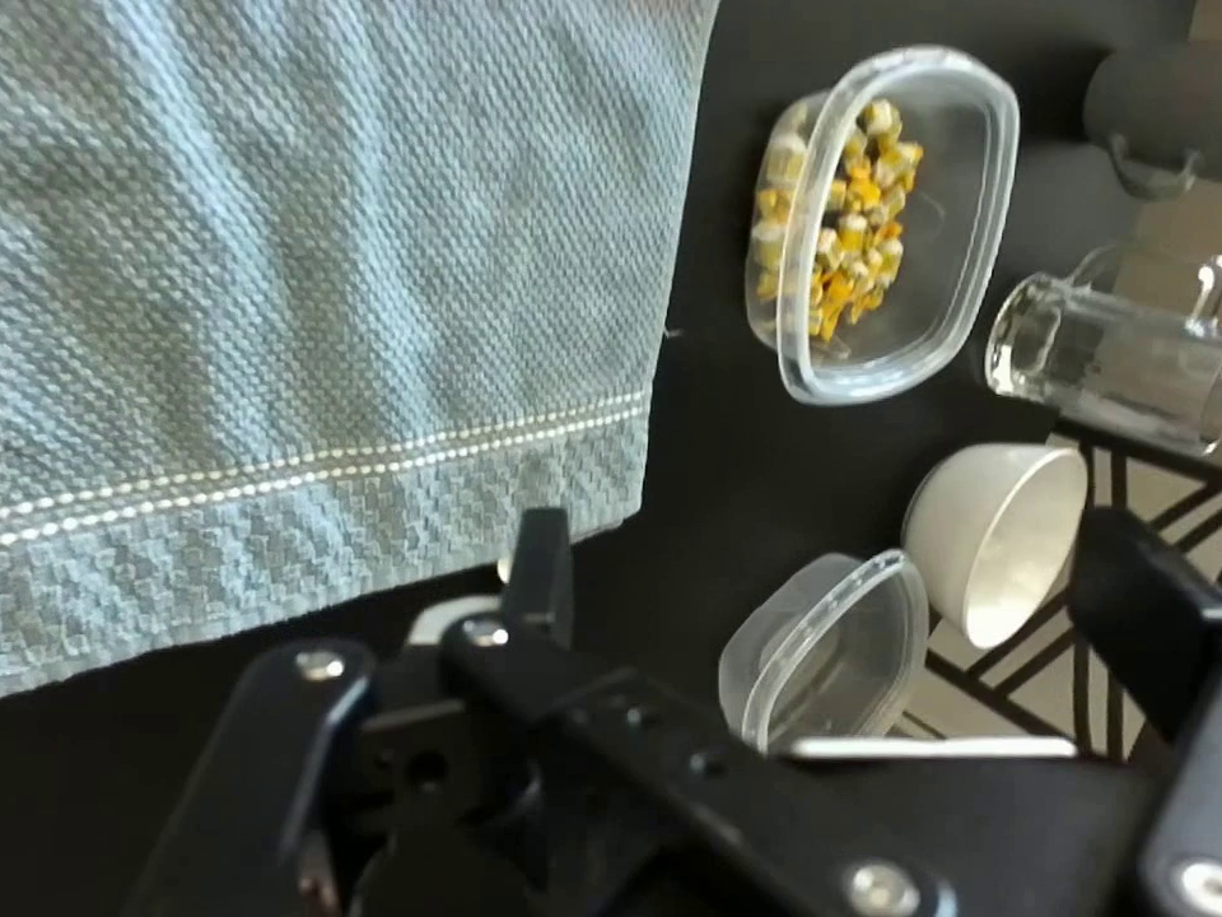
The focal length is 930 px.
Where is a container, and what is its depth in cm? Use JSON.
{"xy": [950, 97], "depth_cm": 47.0}
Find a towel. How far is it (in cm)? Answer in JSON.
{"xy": [255, 237], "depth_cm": 29.9}
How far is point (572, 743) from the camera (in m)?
0.091
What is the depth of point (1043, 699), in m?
1.136
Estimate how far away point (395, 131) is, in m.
0.318
